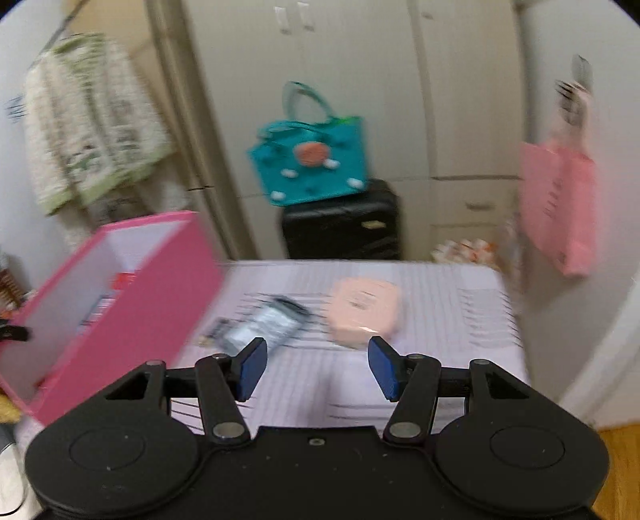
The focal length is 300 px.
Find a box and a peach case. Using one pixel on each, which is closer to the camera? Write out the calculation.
Box: pixel (120, 300), depth: about 22.8 cm
Peach case: pixel (364, 306), depth: about 28.2 cm
Depths: 22.8 < 28.2
Answer: box
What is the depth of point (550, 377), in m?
0.66
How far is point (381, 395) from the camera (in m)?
0.23
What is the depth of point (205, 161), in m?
1.14
